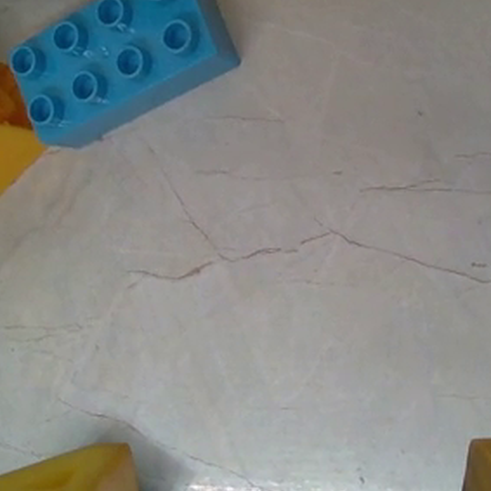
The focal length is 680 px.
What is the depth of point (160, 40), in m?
0.191
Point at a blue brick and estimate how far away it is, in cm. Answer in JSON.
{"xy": [127, 45], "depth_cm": 19.2}
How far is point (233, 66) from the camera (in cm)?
20.6
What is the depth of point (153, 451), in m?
0.221
